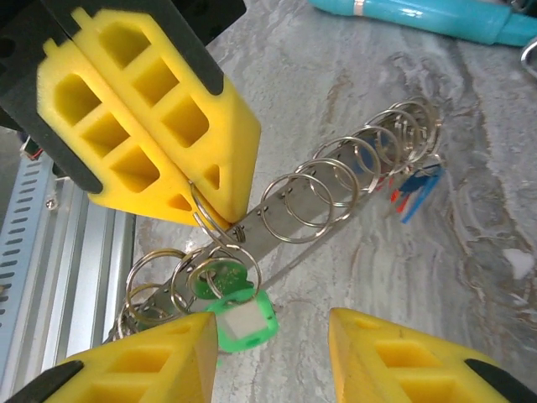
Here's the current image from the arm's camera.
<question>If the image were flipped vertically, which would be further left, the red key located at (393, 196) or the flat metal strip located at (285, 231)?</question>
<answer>the flat metal strip</answer>
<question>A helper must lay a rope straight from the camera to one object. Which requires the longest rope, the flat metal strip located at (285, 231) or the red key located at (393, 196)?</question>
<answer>the red key</answer>
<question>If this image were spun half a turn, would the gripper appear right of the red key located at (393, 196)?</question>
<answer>yes</answer>
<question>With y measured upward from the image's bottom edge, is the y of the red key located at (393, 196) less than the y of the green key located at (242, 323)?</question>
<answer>no</answer>
